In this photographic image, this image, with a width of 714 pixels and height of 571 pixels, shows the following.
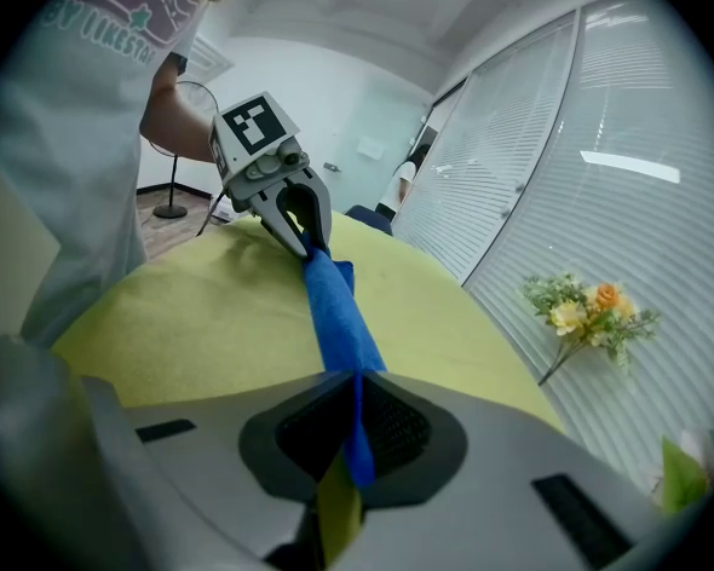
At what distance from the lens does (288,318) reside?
0.159 m

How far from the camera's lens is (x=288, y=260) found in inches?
9.40

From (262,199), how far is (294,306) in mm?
137

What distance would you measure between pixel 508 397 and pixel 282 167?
418mm

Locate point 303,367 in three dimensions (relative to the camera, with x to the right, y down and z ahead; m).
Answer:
(-0.040, 0.060, 0.127)

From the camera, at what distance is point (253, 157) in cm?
15.0

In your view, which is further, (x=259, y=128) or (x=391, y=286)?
(x=391, y=286)

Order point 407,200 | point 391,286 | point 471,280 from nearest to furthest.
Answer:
1. point 391,286
2. point 471,280
3. point 407,200

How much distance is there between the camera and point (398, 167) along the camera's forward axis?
1.953 m

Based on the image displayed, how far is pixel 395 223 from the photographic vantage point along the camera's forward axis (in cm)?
152.3

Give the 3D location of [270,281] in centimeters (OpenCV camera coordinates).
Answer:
(-9.3, -0.4, 18.8)

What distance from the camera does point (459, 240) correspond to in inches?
25.97

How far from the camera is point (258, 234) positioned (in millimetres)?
263

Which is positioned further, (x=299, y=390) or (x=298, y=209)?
(x=298, y=209)

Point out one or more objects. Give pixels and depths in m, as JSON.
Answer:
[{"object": "towel", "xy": [337, 310], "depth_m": 0.152}]

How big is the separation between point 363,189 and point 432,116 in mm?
1279

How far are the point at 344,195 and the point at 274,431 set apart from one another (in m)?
2.450

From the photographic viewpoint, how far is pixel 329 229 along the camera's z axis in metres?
0.235
